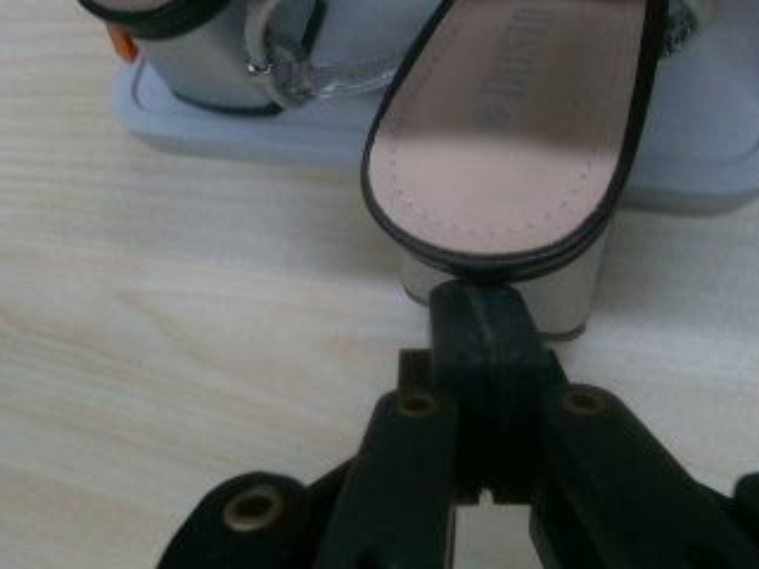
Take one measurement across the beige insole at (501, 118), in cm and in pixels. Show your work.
Actual size ≈ 4.8 cm
Edge pixels: (391, 102), (621, 137)
Apparent size = √((621 − 391)² + (137 − 102)²) = 233 px
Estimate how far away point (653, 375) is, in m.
0.150
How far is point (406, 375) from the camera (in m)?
0.088
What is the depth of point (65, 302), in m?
0.201
